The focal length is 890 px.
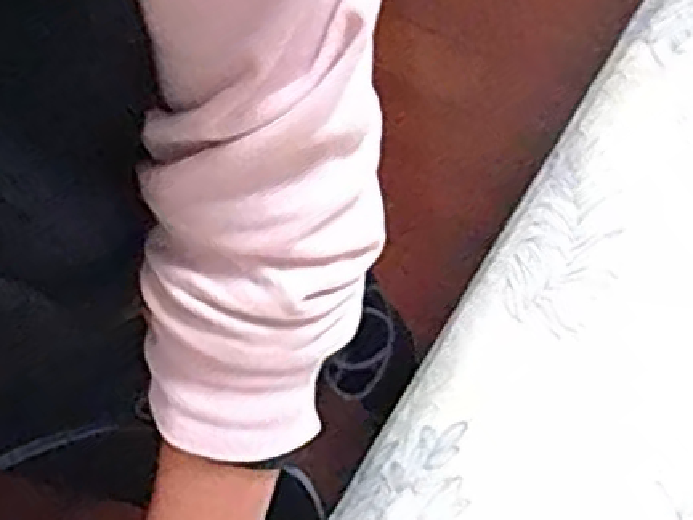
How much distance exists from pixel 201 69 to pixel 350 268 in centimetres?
10.3

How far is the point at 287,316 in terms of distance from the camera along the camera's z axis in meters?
0.353

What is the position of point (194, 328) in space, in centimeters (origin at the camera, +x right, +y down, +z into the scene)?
(-5.8, 2.7, 37.0)

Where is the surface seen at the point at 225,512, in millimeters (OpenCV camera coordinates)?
(-53, 116, 427)

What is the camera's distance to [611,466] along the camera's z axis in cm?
67.2

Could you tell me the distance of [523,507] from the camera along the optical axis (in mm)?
666

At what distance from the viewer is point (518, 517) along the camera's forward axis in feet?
2.173

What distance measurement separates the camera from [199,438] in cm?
39.4

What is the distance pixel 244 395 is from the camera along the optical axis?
388mm

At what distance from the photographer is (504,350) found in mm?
730

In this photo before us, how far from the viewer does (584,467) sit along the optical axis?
0.674 meters

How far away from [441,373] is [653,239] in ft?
0.739

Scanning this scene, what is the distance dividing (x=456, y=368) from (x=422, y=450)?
0.076 meters

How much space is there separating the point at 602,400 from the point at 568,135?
30.1 centimetres

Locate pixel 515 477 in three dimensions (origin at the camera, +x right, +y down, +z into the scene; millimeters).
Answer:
(131, 168, 678)

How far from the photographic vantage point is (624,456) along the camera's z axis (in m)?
0.674
